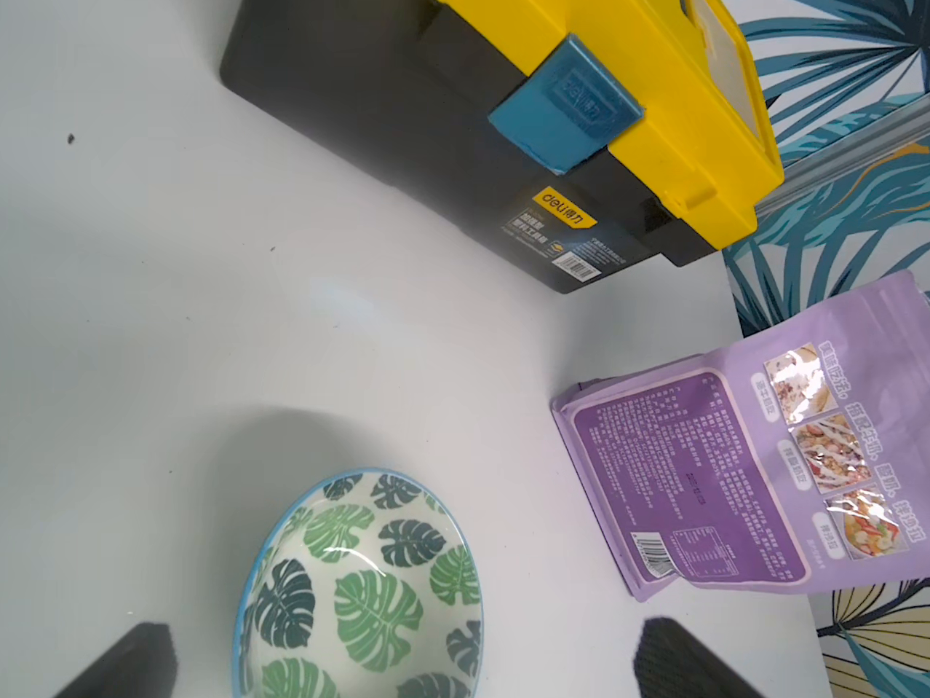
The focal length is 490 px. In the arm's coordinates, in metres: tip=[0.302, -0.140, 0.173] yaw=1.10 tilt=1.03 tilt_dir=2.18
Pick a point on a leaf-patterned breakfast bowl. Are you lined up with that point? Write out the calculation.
Leaf-patterned breakfast bowl: pixel (357, 629)
Going straight down, the gripper lands at: (178, 603)
Error right in the image ≈ 0.085 m
Error up in the image ≈ -0.013 m
Image right, in the arm's axes = (cos(yaw), sin(yaw)) = (cos(1.10), sin(1.10)) = (0.454, 0.891)
Image up, in the arm's axes = (-sin(yaw), cos(yaw)) = (-0.891, 0.454)
Move = error right × image right + error up × image up = 0.085 × (0.454, 0.891) + (-0.013) × (-0.891, 0.454) = (0.050, 0.070) m
Goal = tip + move = (0.302, -0.140) + (0.050, 0.070) = (0.352, -0.070) m
Distance to move = √(0.050² + 0.070²) = 0.086 m
Lined up (within 0.02 m)? 0.086 ≥ 0.02, so no
